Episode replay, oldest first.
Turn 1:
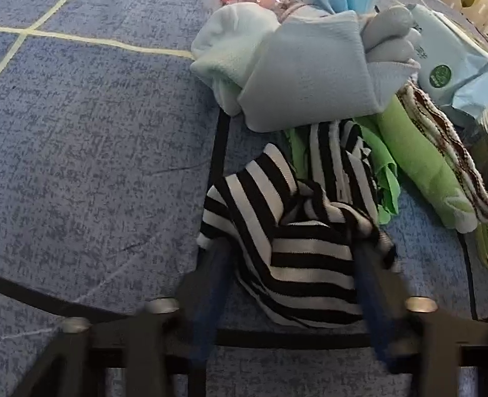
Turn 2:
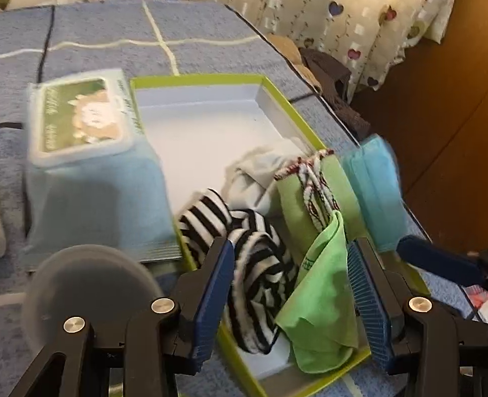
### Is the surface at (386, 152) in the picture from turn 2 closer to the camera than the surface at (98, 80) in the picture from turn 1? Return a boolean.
False

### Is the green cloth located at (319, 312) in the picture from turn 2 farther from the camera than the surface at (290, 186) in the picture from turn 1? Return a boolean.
True

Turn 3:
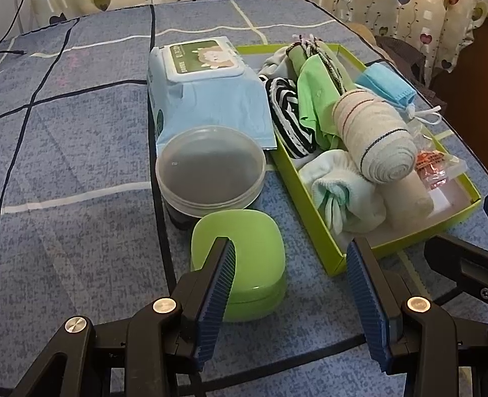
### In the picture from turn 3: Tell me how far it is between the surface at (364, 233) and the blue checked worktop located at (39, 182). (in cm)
28.7 cm.

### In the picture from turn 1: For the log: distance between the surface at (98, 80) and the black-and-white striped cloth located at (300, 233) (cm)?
14.4 cm.

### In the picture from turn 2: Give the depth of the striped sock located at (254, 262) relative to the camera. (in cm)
15.9 cm.

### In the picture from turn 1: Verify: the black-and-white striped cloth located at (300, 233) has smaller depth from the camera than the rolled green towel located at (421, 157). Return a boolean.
True

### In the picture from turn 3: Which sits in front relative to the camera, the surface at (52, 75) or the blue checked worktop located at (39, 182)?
The blue checked worktop located at (39, 182).

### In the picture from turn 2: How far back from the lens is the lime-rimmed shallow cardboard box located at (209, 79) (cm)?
29.9 cm.

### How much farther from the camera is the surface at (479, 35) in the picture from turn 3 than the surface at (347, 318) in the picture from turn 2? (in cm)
52.1 cm.

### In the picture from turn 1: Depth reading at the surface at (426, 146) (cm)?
15.1 cm.

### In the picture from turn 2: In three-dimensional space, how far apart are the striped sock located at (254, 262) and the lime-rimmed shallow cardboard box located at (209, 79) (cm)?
21.2 cm.

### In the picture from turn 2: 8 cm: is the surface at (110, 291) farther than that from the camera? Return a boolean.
True

